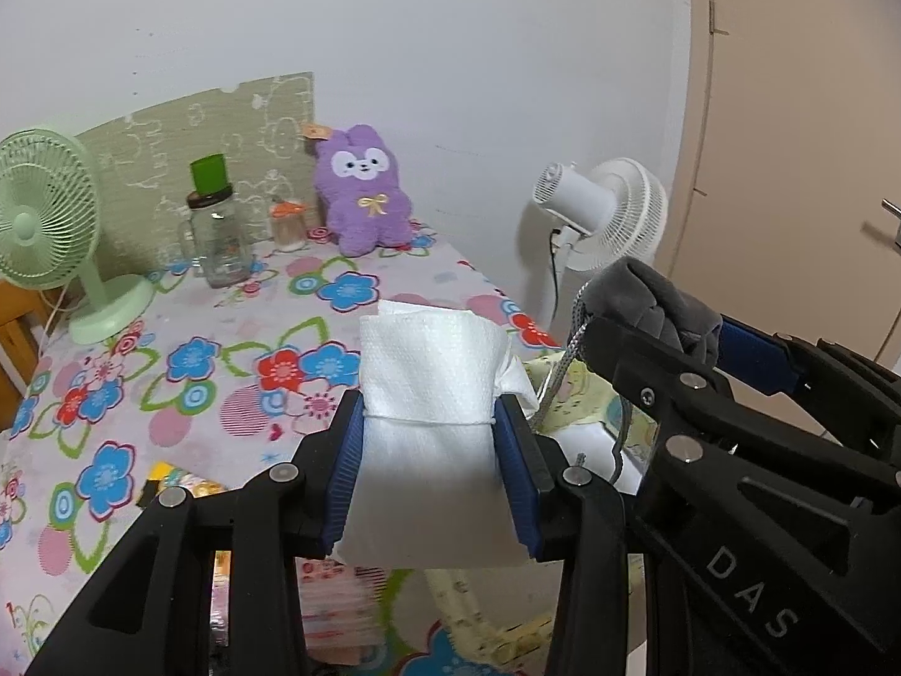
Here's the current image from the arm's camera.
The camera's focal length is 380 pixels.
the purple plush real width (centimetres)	12.0
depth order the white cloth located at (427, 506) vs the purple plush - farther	purple plush
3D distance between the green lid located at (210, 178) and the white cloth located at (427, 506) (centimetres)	49.1
